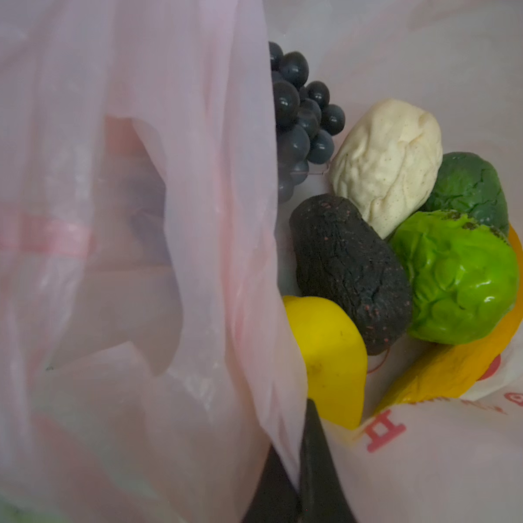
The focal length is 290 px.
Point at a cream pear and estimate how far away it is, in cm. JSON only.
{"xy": [385, 162], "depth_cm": 16.6}
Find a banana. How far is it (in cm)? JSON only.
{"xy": [457, 358], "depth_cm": 17.4}
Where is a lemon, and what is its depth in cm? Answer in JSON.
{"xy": [327, 353], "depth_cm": 10.7}
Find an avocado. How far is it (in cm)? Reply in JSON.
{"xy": [352, 271], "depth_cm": 14.1}
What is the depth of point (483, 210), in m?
0.17
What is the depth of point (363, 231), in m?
0.15
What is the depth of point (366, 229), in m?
0.15
